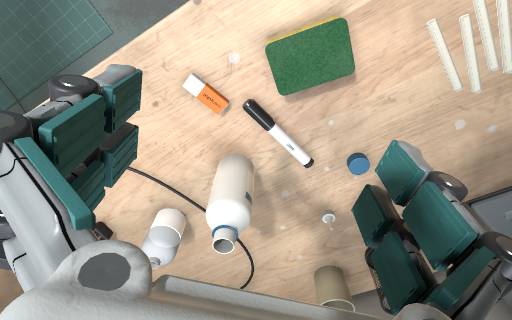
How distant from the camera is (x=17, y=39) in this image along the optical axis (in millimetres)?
1222

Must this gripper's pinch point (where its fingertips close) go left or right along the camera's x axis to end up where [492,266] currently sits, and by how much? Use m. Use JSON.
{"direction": "right", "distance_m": 0.062}

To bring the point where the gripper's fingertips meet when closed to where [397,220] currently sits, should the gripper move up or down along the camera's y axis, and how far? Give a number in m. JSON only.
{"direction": "down", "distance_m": 0.034}

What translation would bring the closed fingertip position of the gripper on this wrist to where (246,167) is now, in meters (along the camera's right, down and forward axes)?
(-0.016, 0.017, 0.278)

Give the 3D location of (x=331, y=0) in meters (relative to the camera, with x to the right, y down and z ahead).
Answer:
(0.087, -0.183, 0.338)

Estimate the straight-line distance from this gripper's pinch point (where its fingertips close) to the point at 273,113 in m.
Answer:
0.272

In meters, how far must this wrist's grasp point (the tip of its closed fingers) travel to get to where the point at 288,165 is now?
0.313

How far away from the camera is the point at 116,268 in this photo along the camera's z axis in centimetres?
4.9

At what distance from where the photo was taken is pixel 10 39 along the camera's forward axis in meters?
1.223

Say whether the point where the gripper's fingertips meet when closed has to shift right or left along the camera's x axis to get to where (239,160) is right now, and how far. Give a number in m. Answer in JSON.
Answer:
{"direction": "left", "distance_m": 0.026}

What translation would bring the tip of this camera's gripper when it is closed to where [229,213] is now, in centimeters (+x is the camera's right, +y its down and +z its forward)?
(-3.3, 6.9, 19.8)

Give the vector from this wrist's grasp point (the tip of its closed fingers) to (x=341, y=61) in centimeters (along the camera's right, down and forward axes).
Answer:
(9.7, -10.9, 19.4)

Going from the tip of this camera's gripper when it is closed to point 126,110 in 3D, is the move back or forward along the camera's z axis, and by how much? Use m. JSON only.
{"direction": "back", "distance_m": 0.025}

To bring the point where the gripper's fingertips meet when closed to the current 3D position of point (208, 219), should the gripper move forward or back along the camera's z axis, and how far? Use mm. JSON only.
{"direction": "forward", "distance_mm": 211}

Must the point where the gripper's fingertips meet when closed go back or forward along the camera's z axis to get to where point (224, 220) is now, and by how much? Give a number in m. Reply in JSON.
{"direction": "forward", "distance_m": 0.195}

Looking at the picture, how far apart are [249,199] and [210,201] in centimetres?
5.0

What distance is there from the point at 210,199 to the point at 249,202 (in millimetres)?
50

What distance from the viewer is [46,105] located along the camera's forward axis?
0.088 m

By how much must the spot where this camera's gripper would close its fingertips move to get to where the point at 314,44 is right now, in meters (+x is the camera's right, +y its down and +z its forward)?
(0.064, -0.125, 0.185)

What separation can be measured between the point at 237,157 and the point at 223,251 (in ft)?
0.487
